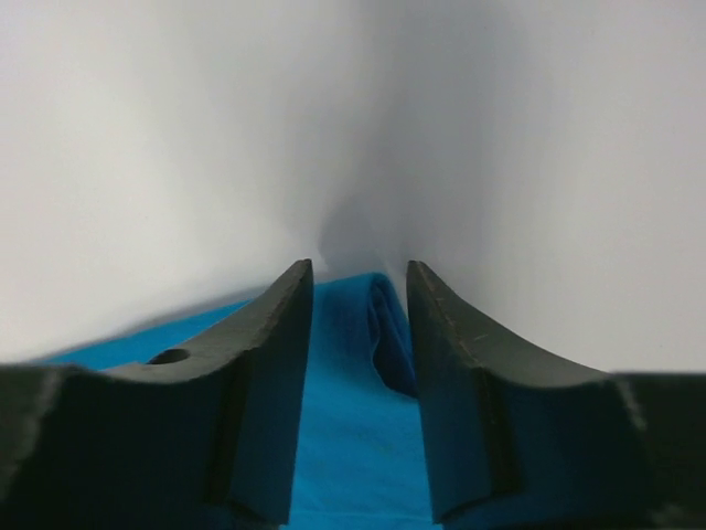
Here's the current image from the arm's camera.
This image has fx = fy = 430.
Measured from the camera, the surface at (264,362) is 2.9in away.
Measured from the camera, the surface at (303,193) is 5.7in away.
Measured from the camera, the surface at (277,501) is 3.5in away.
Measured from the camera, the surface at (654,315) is 5.2in away.
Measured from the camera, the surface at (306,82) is 5.1in away.
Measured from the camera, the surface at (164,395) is 1.7in away.
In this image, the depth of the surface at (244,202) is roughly 5.8in.
